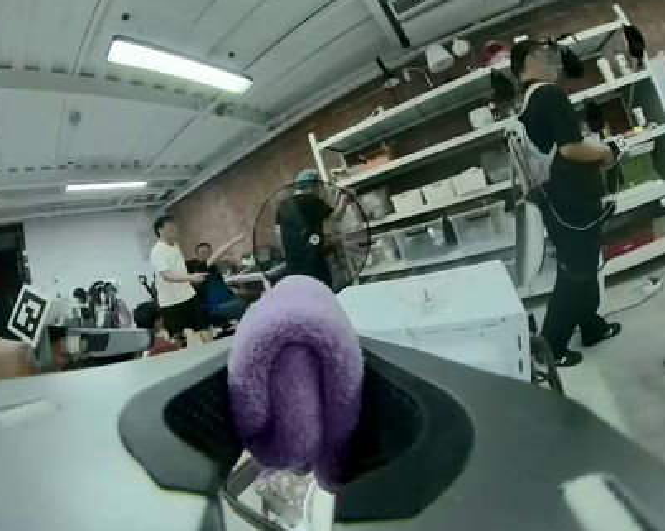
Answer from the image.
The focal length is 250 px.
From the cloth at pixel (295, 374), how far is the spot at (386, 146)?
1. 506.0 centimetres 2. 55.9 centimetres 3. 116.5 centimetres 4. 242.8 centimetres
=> 4.
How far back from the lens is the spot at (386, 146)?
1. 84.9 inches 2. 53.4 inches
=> 1.
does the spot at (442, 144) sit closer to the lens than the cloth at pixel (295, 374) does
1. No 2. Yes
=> 1.
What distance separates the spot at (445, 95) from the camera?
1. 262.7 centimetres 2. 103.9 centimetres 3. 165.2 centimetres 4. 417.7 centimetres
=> 3.
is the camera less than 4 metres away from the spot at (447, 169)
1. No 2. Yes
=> 2.
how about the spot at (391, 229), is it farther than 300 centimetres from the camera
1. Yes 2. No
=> 2.
